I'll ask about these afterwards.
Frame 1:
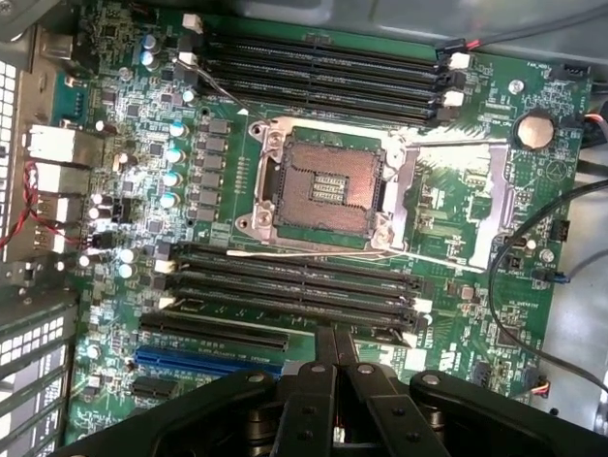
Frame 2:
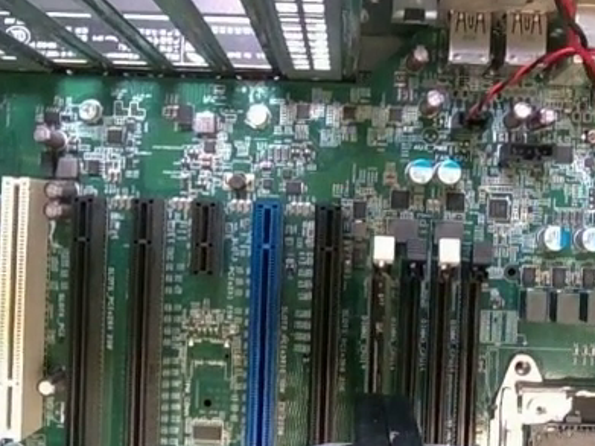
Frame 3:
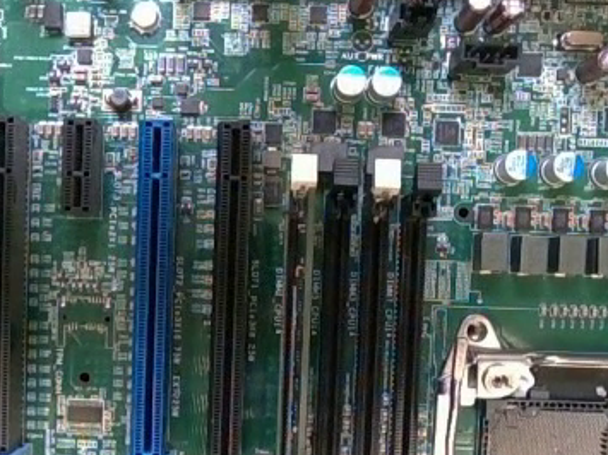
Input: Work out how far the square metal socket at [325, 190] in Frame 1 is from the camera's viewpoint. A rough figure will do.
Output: About 226 millimetres from the camera.
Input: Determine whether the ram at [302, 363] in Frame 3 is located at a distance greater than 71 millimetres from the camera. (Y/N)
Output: Y
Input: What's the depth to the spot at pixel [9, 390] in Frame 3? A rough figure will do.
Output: Maybe 173 millimetres.
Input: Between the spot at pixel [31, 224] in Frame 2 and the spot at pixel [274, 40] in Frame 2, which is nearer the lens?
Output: The spot at pixel [274, 40] in Frame 2 is the nearer one.
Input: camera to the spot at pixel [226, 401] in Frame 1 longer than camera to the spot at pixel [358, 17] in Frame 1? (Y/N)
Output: N
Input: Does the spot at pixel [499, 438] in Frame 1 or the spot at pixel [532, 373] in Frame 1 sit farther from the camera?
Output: The spot at pixel [532, 373] in Frame 1, by depth.
